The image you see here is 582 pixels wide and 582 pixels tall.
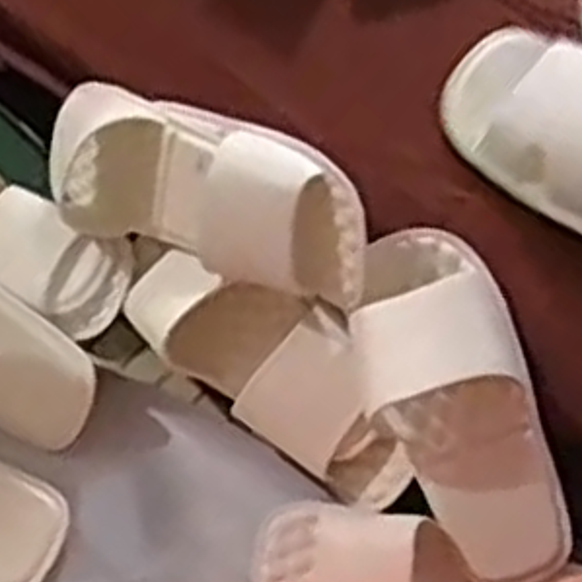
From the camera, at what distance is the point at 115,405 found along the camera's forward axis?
2.951 feet

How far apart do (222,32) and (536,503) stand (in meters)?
0.403

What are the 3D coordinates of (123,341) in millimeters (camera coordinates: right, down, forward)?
(-123, 38, 936)

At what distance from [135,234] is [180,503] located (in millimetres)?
205

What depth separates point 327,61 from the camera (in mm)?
901

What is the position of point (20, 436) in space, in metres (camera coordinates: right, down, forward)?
(-0.191, 0.104, 0.900)

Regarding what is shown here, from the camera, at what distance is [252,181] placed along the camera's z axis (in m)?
0.832

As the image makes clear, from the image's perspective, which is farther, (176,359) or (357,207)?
(176,359)

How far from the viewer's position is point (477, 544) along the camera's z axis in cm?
79.4

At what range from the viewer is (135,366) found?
3.032 ft

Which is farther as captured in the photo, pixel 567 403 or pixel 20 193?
pixel 20 193

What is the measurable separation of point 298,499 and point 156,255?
0.221 meters

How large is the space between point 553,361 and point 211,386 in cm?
24.6

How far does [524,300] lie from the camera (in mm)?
822

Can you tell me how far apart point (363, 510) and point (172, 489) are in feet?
0.459

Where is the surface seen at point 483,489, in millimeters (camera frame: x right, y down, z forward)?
(123, 127, 792)

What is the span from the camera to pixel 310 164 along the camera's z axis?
2.665 ft

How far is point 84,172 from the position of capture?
0.954 meters

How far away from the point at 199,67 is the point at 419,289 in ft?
0.809

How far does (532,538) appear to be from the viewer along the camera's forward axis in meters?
0.788
